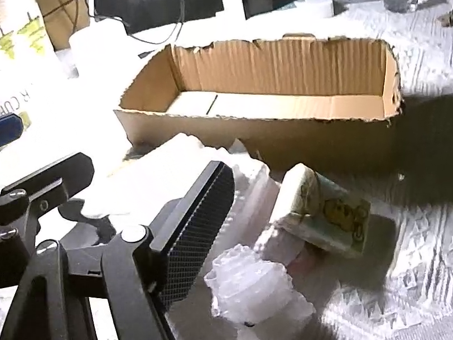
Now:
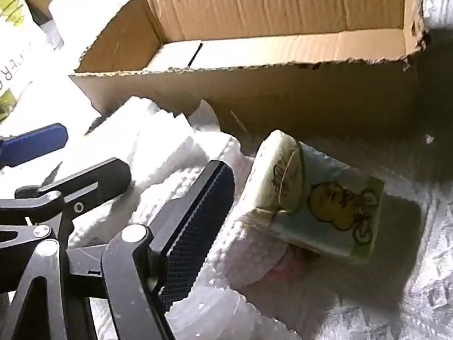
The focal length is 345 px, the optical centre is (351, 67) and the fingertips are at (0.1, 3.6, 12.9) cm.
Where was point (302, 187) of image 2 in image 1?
[319, 201]
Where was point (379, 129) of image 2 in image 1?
[366, 168]
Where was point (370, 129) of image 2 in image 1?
[359, 167]
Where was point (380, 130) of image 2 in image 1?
[367, 168]
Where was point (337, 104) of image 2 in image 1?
[338, 148]
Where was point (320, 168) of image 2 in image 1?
[330, 190]
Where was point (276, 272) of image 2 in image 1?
[296, 263]
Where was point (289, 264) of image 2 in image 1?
[305, 257]
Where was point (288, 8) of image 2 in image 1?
[294, 74]
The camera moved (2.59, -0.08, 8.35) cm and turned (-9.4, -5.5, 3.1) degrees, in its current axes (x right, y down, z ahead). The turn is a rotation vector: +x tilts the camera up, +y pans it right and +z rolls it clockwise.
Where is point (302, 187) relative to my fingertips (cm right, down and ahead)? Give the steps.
Match in image 1: (319, 201)
Lens distortion: small
Without the rotation = (319, 201) rotated by (9.4, 5.5, -3.1) degrees = (358, 139)
Shift in x = 358 − 302 = 56 px
Pixels from centre = 358 − 351 = 7 px
Depth = (focal length × move right − pixels from centre × move ahead) / shift = (345 × 2.59 − 7 × 8.35) / 56 = (893.55 − 58.45) / 56 = 835.1 / 56 = 14.9 cm
Right of the camera ≈ -2.3 cm
Down from the camera ≈ 5.5 cm
From the fingertips = (right, down, depth) − fingertips = (-2.3, 5.5, 14.9) − (0.1, 3.6, 12.9) = (-2.4, 1.9, 2.0) cm
Between the fingers? no
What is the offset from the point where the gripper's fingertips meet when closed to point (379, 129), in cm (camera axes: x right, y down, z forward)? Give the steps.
Match in image 1: (366, 168)
Lens distortion: small
Without the rotation = (366, 168) rotated by (9.4, 5.5, -3.1) degrees = (402, 108)
Shift in x = 402 − 379 = 23 px
Pixels from centre = 402 − 351 = 51 px
Depth = (focal length × move right − pixels from centre × move ahead) / shift = (345 × 2.59 − 51 × 8.35) / 23 = (893.55 − 425.85) / 23 = 467.7 / 23 = 20.3 cm
Right of the camera = (x − centre x) × depth / focal length = (379 − 351) × 20.3 / 345 = 1.6 cm
Down from the camera = (y − centre y) × depth / focal length = (129 − 67) × 20.3 / 345 = 3.6 cm
From the fingertips = (right, down, depth) − fingertips = (1.6, 3.6, 20.3) − (0.1, 3.6, 12.9) = (1.5, 0.0, 7.4) cm
Between the fingers? no
